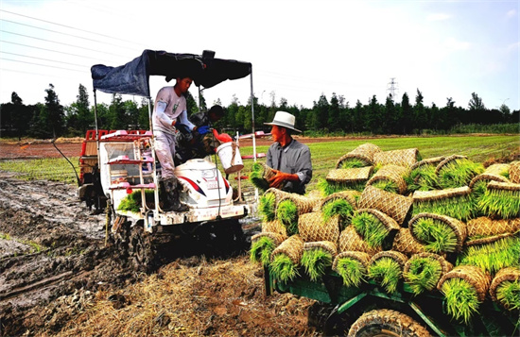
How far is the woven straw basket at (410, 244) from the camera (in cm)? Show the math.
Edge pixels: (401, 227), (424, 252)
True size ≈ 26.3 cm
Size in pixels = √((424 − 401)² + (252 − 227)²) = 34 px
Focal length ≈ 420 px
Distance from the camera = focal length × true size / size in pixels = 420 × 26.3 / 34 = 324.9 cm
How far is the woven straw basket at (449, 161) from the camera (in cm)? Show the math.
Edge pixels: (435, 172), (466, 156)
True size ≈ 30.2 cm
Size in pixels = √((466 − 435)² + (172 − 156)²) = 35 px
Distance from the camera = focal length × true size / size in pixels = 420 × 30.2 / 35 = 362.4 cm
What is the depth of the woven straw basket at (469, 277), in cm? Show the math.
Edge pixels: (439, 279), (488, 291)
True size ≈ 33.4 cm
Size in pixels = √((488 − 439)² + (291 − 279)²) = 50 px
Distance from the camera = focal length × true size / size in pixels = 420 × 33.4 / 50 = 280.6 cm
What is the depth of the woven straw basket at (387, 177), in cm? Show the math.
Edge pixels: (368, 179), (407, 189)
True size ≈ 35.3 cm
Size in pixels = √((407 − 368)² + (189 − 179)²) = 40 px
Distance from the camera = focal length × true size / size in pixels = 420 × 35.3 / 40 = 370.6 cm
